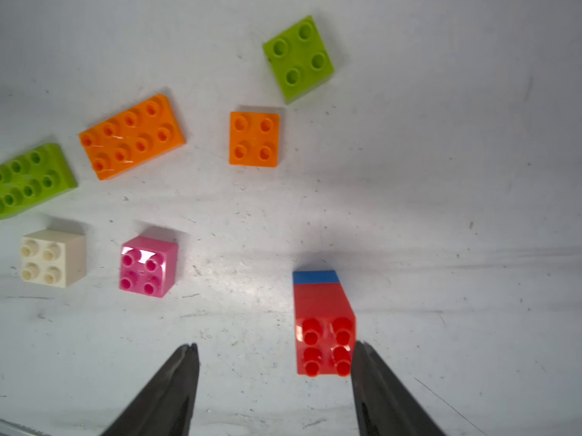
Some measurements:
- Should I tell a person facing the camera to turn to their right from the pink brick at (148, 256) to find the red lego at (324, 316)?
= no
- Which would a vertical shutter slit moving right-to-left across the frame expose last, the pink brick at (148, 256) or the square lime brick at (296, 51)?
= the pink brick
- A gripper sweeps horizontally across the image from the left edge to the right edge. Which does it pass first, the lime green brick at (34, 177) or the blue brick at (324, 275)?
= the lime green brick
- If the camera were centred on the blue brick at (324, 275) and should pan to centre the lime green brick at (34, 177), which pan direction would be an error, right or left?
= right
